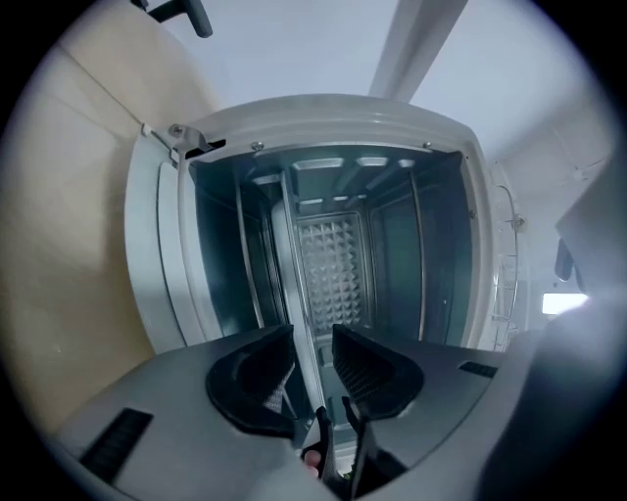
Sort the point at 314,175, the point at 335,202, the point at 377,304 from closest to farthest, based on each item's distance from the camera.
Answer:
the point at 314,175, the point at 335,202, the point at 377,304

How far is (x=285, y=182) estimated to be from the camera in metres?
0.117

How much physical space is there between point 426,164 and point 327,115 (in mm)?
113

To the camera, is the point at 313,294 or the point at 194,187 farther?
the point at 313,294

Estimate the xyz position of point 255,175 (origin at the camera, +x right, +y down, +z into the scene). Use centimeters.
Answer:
(-4.8, -5.9, 10.7)

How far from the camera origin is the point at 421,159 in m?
0.104

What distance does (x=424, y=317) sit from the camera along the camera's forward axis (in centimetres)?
15.3

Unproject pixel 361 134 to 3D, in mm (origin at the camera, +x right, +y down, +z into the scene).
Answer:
(31, -75, 79)

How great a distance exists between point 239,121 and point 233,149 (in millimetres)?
16

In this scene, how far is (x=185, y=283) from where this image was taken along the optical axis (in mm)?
64

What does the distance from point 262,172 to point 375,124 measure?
0.088 m

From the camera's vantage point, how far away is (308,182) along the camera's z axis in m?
0.139

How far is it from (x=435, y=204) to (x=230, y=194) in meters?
0.210

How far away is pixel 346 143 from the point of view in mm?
85

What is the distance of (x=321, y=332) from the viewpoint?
12.98 inches

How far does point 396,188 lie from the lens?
18.3 cm

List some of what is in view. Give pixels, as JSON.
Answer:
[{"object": "pale strip", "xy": [295, 278]}]

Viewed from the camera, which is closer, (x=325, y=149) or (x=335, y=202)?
(x=325, y=149)
